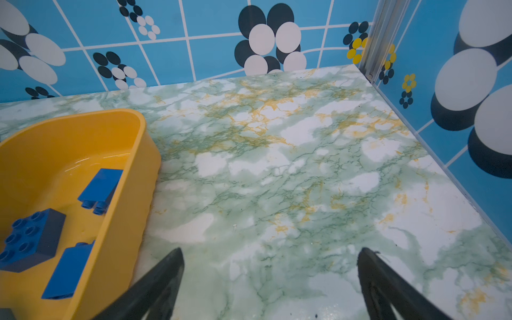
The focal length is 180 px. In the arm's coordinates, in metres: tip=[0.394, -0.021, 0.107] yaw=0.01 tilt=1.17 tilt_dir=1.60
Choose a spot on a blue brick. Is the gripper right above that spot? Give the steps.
Blue brick: pixel (63, 282)
Spot straight below the gripper: (270, 284)
Gap right in the image ≈ -0.184 m
Gap up in the image ≈ 0.002 m
Image right, in the arm's axes = (cos(yaw), sin(yaw)) = (cos(0.01), sin(0.01)) = (1.000, 0.010)
Image up, in the arm's axes = (-sin(yaw), cos(yaw)) = (-0.010, 1.000)
Move = gap right × image right + gap up × image up = -0.184 × (1.000, 0.010) + 0.002 × (-0.010, 1.000) = (-0.184, 0.000) m
Target = tip + move = (0.394, -0.021) + (-0.184, 0.000) = (0.210, -0.021) m
Length of the move = √((-0.184)² + 0.000²) = 0.184 m
Lined up (within 0.02 m)? 0.184 ≥ 0.02, so no
